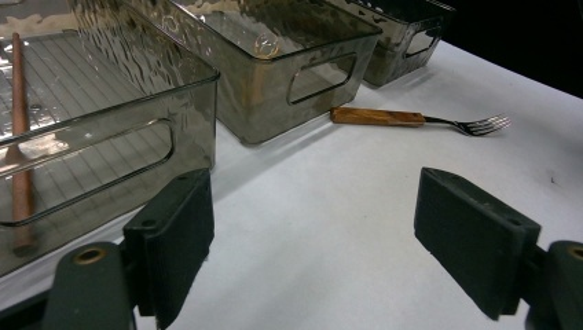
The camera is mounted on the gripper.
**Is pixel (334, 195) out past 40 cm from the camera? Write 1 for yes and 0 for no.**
0

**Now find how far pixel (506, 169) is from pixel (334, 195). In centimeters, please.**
Approximately 19.1 cm

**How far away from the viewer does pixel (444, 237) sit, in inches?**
Approximately 3.4 in

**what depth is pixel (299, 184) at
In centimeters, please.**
Approximately 22.5 cm

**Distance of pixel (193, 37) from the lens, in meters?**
Approximately 0.230 m

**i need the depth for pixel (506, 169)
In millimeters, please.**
Approximately 289 mm

